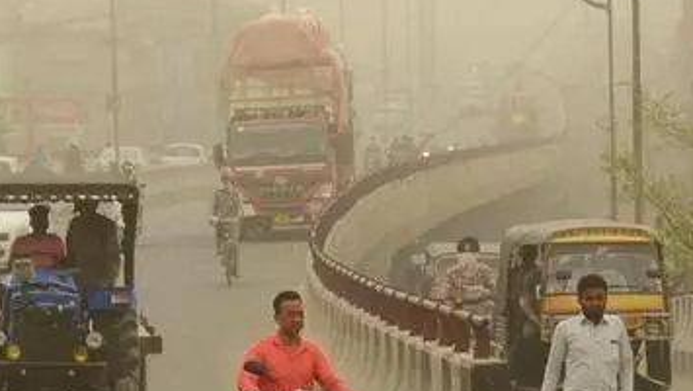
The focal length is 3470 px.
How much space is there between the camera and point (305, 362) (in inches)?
712

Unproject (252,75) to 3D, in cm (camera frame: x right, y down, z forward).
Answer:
(-208, -267, 7698)

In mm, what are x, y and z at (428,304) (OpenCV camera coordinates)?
(673, 890, 28482)

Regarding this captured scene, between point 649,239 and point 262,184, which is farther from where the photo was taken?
point 262,184

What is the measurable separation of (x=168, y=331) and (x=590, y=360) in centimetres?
2864

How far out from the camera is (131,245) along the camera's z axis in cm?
2808

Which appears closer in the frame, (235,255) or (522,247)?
(522,247)

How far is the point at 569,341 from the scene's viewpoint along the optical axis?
19210 millimetres

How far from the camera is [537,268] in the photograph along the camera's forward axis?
1344 inches

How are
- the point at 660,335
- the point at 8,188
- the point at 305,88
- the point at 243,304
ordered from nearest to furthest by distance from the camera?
the point at 8,188 → the point at 660,335 → the point at 243,304 → the point at 305,88

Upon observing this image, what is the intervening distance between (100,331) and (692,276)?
4427cm

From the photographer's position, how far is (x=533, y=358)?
110ft

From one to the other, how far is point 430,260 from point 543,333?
19.4m

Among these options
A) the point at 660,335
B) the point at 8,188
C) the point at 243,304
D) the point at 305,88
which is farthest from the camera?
the point at 305,88

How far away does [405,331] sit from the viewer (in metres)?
30.5

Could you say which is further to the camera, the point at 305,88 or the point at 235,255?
the point at 305,88

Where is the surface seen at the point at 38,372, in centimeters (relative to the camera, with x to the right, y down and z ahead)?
(-231, 132, 2602)

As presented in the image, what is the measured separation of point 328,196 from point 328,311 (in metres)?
38.4

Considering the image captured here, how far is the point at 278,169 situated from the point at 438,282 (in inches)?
1283

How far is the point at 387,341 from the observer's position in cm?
3122

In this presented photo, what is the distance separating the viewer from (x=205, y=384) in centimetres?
3680

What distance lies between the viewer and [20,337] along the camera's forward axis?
85.5 ft

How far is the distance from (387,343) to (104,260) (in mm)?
4796
